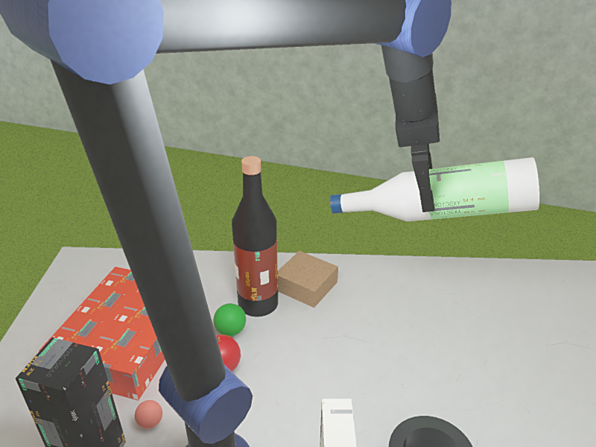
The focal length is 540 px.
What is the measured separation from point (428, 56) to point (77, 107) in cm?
42.8

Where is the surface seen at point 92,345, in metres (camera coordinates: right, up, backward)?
(-0.322, -0.191, -0.846)

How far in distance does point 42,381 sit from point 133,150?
0.370 meters

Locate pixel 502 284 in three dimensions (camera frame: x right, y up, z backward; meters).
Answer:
(0.403, -0.120, -1.067)

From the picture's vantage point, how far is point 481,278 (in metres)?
1.081

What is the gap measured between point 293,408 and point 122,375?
0.262 meters

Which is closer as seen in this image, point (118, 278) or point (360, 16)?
point (360, 16)

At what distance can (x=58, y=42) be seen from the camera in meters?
0.318

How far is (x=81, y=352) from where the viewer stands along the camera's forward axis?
0.661 meters

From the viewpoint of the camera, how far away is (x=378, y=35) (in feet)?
1.873

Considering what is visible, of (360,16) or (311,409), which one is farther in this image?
(311,409)

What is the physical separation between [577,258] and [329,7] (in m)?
2.552

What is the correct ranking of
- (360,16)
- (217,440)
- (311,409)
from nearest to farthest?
(360,16) → (217,440) → (311,409)

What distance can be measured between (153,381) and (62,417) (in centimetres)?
22.5

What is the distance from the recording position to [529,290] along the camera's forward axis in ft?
3.447

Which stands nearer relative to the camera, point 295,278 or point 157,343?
point 157,343

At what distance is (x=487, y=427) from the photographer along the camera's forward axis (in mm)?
801

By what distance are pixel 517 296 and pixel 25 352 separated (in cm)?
89.4

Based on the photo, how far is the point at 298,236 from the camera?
9.111 ft

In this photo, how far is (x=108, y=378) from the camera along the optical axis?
0.824 meters

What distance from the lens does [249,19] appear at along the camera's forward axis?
0.429m

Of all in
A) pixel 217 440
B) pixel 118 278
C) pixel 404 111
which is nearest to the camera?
pixel 217 440

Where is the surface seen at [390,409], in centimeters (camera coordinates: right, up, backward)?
(14.1, -28.4, -82.6)
